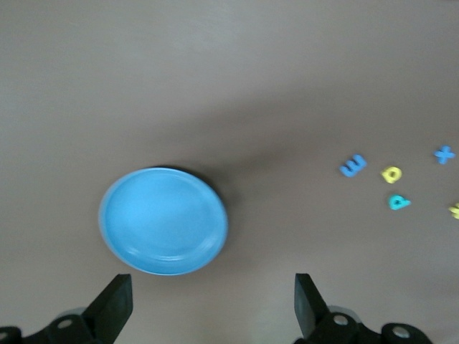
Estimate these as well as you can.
Along the gripper's pointing direction, the blue plate seen at [163, 221] lies ahead of the fingertips by 30 cm.
